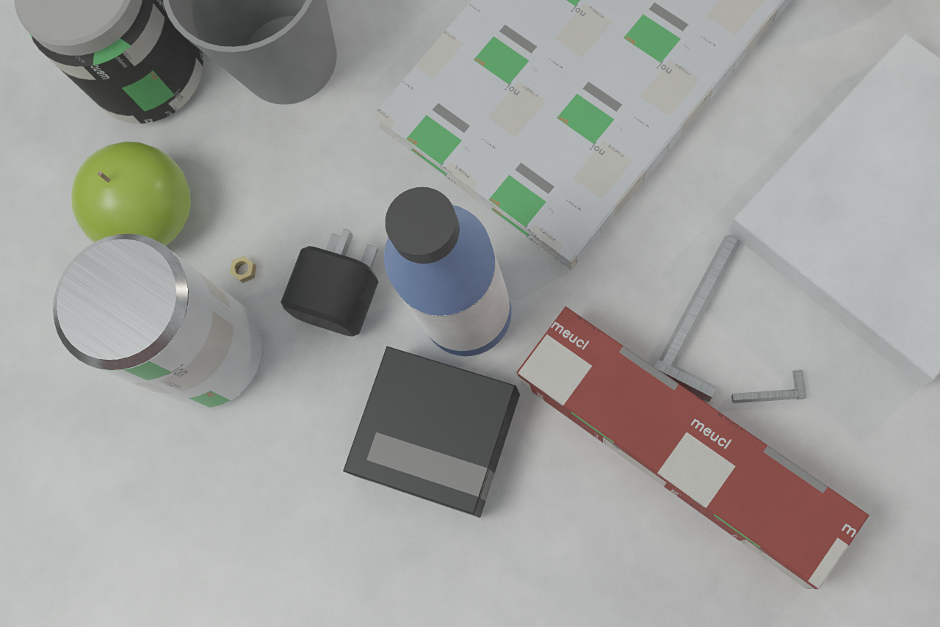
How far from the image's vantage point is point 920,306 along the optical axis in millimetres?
547

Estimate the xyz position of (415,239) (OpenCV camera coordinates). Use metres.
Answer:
(-0.023, -0.031, 0.445)

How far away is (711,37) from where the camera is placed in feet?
1.982

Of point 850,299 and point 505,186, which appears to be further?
point 505,186

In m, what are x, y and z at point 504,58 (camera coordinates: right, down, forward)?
(0.020, -0.147, 0.616)

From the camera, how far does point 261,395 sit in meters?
0.603

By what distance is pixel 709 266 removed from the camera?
585 mm

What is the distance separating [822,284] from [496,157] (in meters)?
0.189

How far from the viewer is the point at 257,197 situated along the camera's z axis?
24.92 inches

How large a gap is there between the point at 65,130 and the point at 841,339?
47.5 centimetres

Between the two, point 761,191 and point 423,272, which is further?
point 761,191

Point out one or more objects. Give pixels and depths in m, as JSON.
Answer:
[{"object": "box", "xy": [692, 449], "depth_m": 0.530}, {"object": "bottle", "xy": [446, 272], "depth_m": 0.467}]

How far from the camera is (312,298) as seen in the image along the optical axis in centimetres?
57.1

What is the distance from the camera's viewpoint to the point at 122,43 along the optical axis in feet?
1.879

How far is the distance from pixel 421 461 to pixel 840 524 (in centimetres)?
20.9

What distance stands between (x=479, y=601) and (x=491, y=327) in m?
0.145

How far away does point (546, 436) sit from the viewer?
0.578 m

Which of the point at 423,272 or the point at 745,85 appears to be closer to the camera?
the point at 423,272
